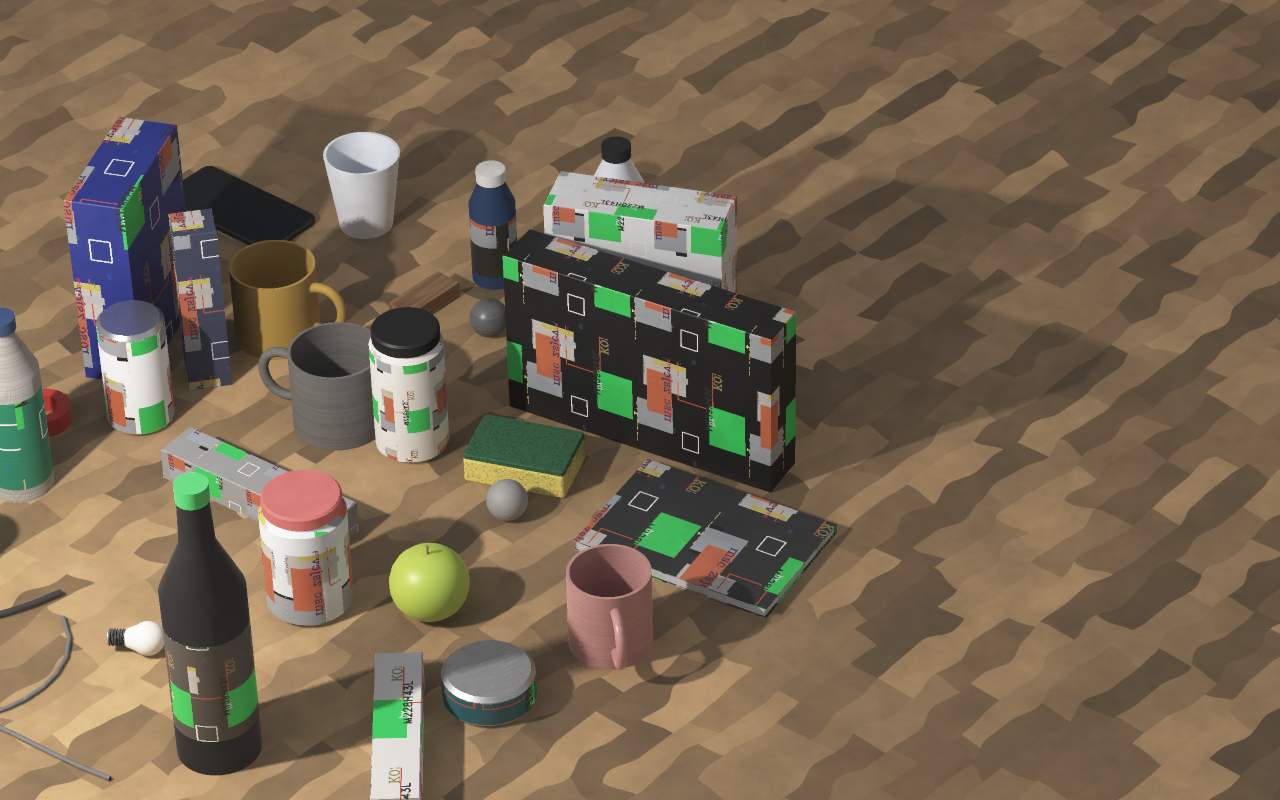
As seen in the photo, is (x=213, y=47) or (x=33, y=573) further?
(x=213, y=47)

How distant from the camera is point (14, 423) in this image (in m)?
3.807

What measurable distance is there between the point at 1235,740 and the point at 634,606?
1.797ft

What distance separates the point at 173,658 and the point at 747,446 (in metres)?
0.639

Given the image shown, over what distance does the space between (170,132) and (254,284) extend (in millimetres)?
191

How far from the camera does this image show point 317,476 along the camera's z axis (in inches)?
145.00

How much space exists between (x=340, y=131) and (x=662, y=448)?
66.9 cm

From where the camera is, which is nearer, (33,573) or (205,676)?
(205,676)

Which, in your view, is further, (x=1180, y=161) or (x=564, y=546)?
(x=1180, y=161)

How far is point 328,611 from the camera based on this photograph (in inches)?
145.82

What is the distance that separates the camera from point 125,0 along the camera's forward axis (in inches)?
180.14

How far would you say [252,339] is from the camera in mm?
4029

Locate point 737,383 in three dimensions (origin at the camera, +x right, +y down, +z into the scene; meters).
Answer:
(0.092, -0.016, 3.797)

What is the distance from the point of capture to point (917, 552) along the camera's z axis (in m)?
3.783

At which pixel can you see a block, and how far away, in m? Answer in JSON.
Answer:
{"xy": [429, 294], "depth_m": 4.089}

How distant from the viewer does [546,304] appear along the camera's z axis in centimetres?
386.5

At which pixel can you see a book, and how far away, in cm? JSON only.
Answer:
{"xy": [710, 537], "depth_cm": 378.8}

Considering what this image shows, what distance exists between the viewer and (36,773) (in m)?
3.565

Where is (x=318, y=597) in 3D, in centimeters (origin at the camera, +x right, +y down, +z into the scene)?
(-29.4, 18.1, 368.9)
